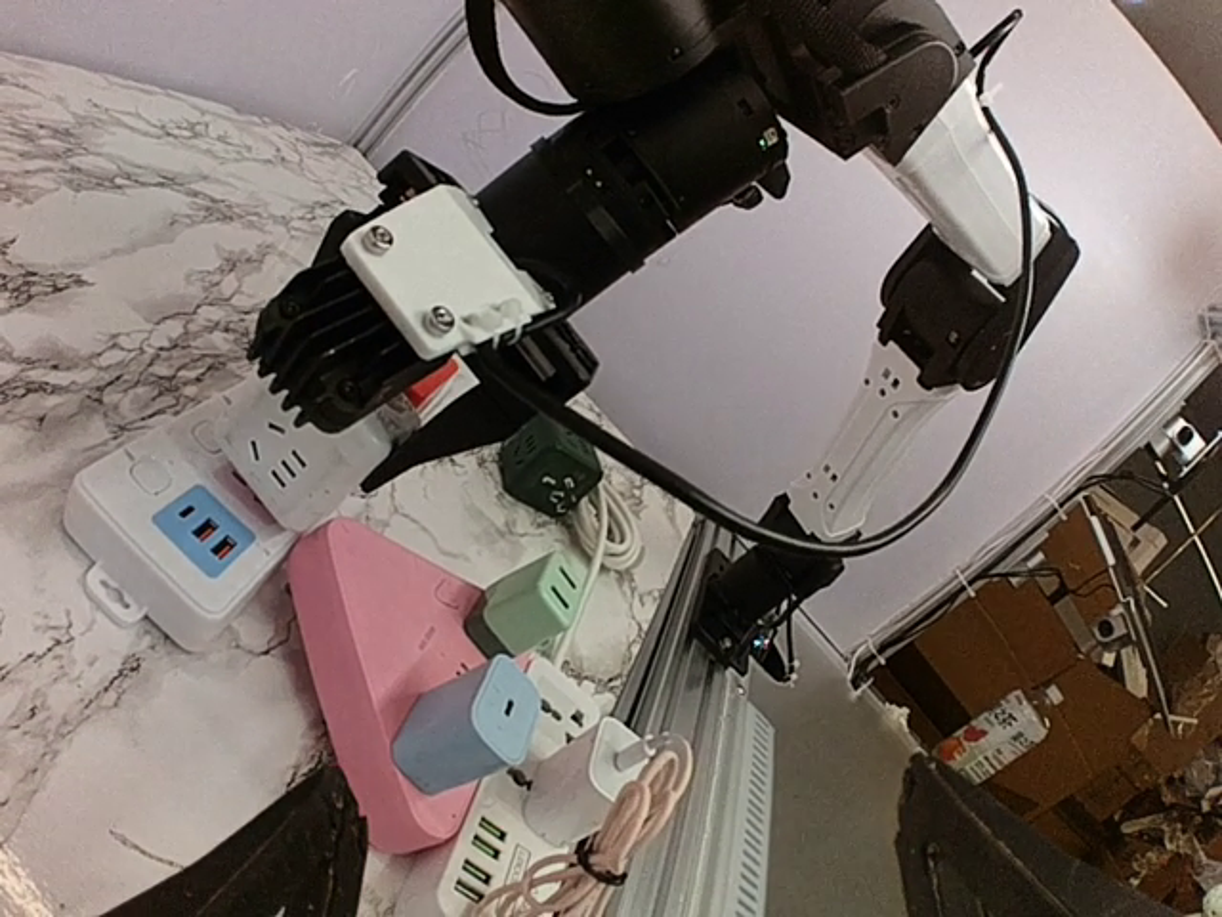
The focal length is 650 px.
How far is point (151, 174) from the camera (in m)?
0.365
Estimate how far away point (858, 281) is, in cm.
73.6
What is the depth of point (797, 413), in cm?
78.9
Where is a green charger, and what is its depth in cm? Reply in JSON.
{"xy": [527, 610], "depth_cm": 27.4}
